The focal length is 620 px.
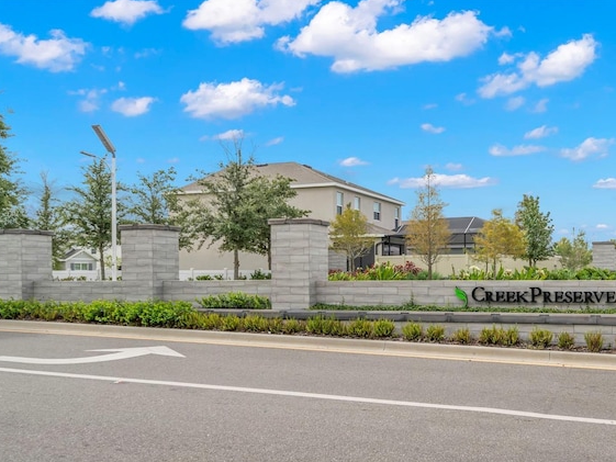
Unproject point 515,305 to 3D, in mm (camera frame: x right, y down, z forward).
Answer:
(4477, 1611, 13292)

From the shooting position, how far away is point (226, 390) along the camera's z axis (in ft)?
26.0

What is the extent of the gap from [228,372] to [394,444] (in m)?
3.95

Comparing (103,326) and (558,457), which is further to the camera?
(103,326)

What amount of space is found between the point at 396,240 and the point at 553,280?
31013 mm

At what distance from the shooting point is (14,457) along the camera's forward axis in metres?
5.52

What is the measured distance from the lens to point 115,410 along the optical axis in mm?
6961

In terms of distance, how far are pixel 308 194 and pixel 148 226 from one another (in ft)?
77.5

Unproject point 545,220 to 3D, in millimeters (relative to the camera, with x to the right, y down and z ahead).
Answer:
(16749, -773, 43480)

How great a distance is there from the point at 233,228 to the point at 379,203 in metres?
18.1

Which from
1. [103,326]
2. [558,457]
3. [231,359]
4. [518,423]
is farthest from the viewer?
[103,326]

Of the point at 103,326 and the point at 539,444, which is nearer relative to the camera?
the point at 539,444

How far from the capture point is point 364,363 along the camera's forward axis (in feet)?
32.0

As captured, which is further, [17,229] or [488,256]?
[488,256]

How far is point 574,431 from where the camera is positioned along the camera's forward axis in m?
6.07

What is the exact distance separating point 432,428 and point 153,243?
36.0ft

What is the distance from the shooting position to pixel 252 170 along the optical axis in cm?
3598

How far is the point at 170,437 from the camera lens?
5.96 metres

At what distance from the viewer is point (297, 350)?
11.0m

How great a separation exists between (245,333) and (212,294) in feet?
10.1

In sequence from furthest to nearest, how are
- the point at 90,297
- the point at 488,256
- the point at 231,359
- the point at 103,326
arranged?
the point at 488,256, the point at 90,297, the point at 103,326, the point at 231,359

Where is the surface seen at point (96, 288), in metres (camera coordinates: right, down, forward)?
(-5.65, 1.52, 16.66)

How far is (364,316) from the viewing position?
491 inches
